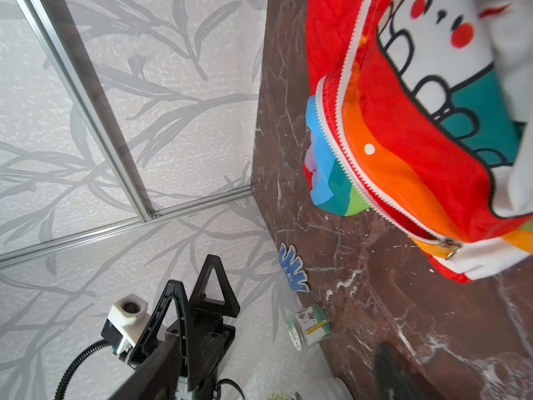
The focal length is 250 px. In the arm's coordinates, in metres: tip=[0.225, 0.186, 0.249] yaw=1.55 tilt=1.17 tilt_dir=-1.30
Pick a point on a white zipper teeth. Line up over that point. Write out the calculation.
White zipper teeth: pixel (354, 174)
Where the gripper would land: (528, 220)
Offset right in the image ≈ -0.094 m
Offset up in the image ≈ -0.014 m (measured in the arm's xy plane; from this camera angle, the point appears above the landing spot)
Image right, in the arm's axes = (cos(yaw), sin(yaw)) = (cos(1.55), sin(1.55)) = (0.021, 1.000)
Image up, in the arm's axes = (-sin(yaw), cos(yaw)) = (-1.000, 0.021)
Move = offset right × image right + offset up × image up = -0.094 × (0.021, 1.000) + (-0.014) × (-1.000, 0.021) = (0.012, -0.094) m
Goal = tip + move = (0.225, 0.186) + (0.012, -0.094) = (0.237, 0.092) m
Length of the move = √(0.012² + (-0.094)²) = 0.095 m
Lined up already (within 0.02 m)? 0.095 ≥ 0.02, so no
